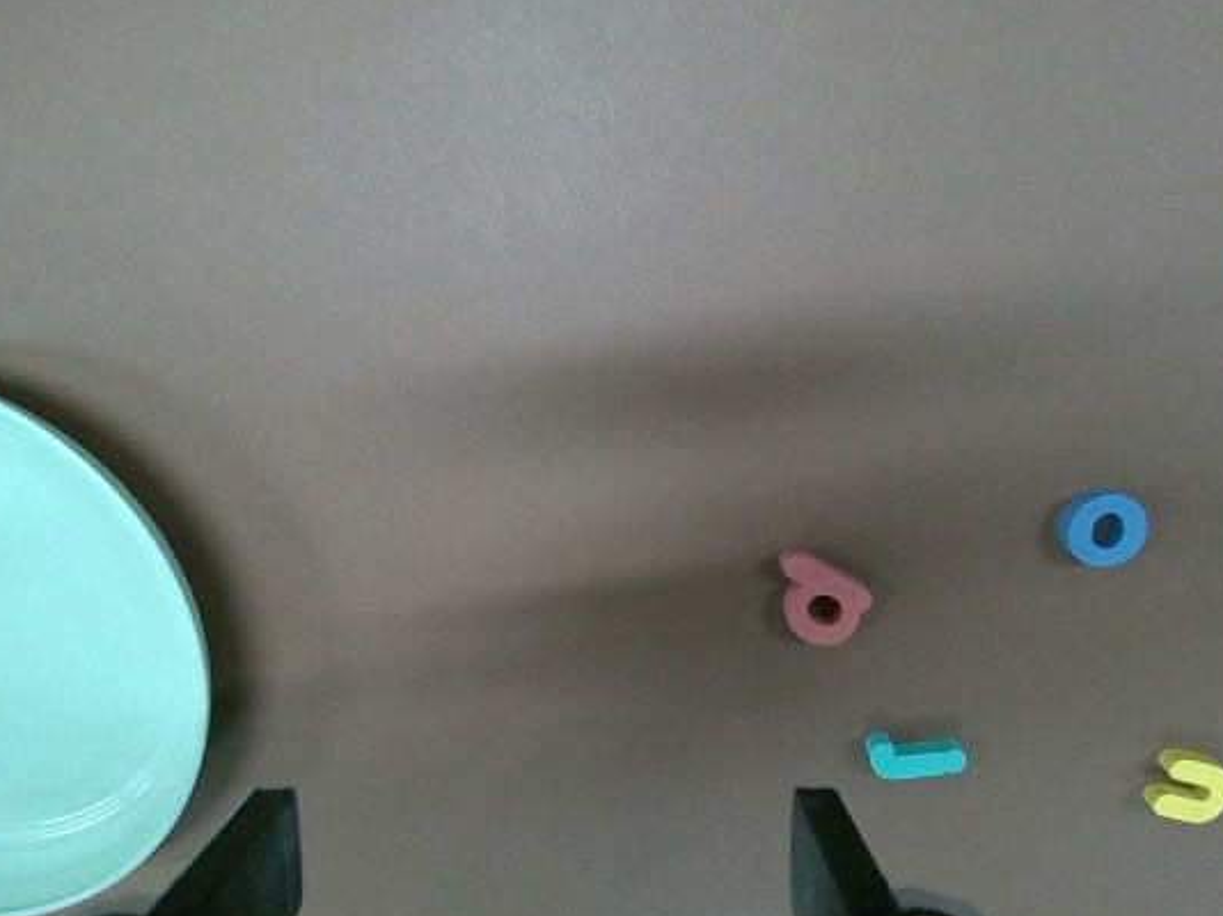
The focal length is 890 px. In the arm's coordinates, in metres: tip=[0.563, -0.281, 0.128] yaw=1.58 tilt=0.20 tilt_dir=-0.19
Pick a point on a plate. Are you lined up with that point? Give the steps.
Plate: pixel (33, 633)
Going straight down, the gripper lands at: (586, 550)
Error right in the picture ≈ -0.190 m
Error up in the picture ≈ -0.026 m
Picture right, in the arm's axes = (cos(yaw), sin(yaw)) = (cos(1.58), sin(1.58)) = (-0.009, 1.000)
Picture up, in the arm's axes = (-sin(yaw), cos(yaw)) = (-1.000, -0.009)
Move = error right * picture right + error up * picture up = -0.190 * (-0.009, 1.000) + (-0.026) * (-1.000, -0.009) = (0.028, -0.190) m
Target = tip + move = (0.563, -0.281) + (0.028, -0.190) = (0.591, -0.471) m
Distance to move = sqrt(0.028^2 + (-0.190)^2) = 0.192 m
Lined up (within 0.02 m)? 0.192 >= 0.02, so no
